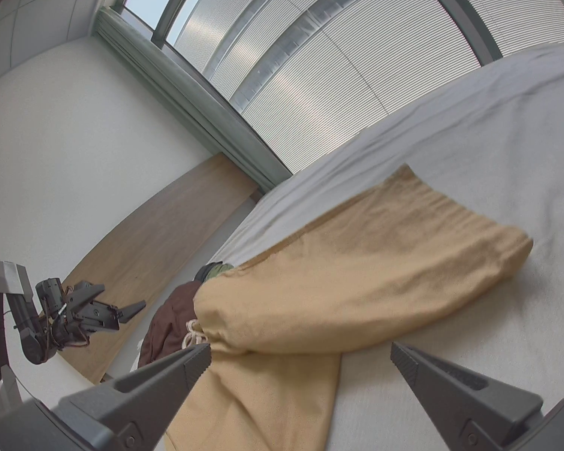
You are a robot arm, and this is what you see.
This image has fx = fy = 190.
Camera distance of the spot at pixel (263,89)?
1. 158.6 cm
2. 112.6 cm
2
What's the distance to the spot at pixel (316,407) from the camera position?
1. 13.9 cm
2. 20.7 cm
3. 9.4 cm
3
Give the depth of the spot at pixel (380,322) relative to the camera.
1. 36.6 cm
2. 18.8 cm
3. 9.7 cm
3
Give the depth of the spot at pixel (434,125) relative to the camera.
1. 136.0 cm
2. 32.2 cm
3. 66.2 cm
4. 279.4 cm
2
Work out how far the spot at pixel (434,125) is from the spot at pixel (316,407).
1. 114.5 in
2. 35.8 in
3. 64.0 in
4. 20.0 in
4
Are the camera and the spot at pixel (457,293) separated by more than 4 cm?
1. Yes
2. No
1
